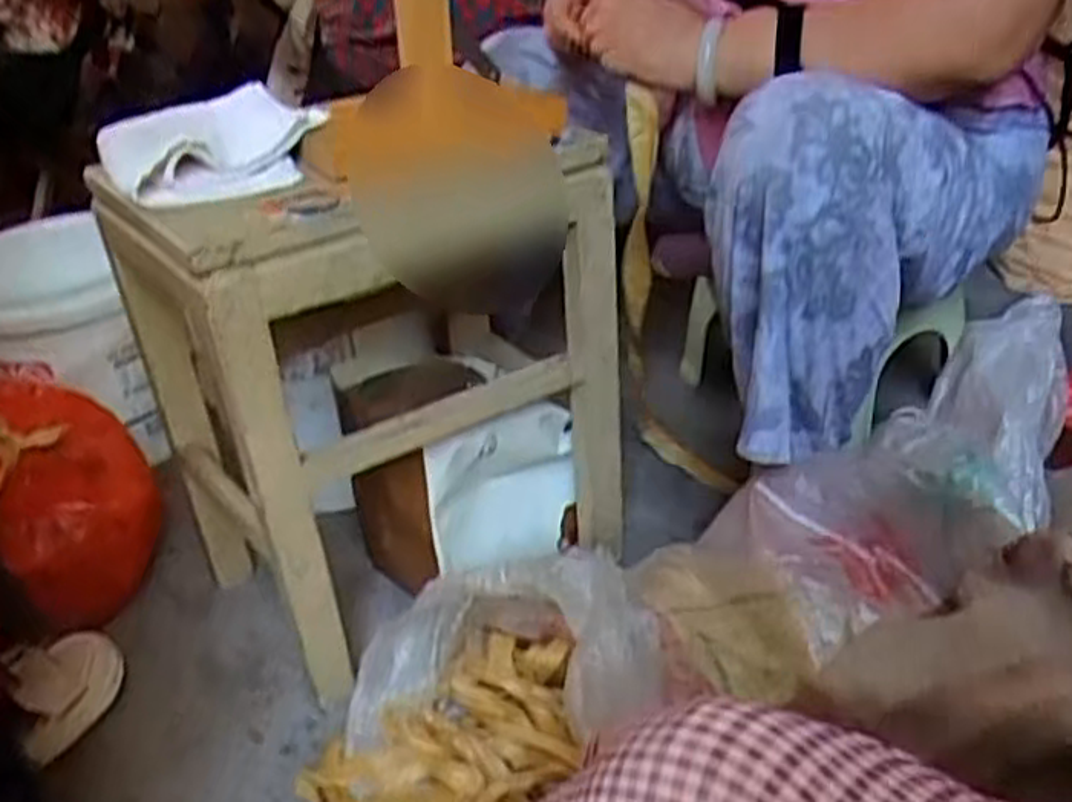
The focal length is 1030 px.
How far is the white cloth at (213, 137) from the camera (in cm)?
80.5
